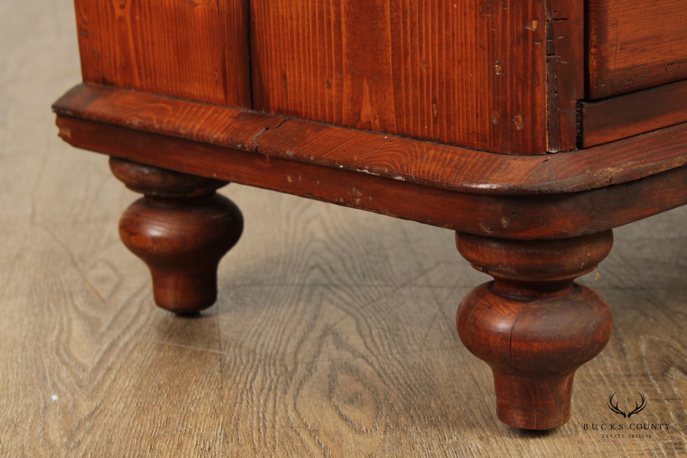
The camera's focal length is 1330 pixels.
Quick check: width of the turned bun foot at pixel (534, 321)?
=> about 9.9 cm
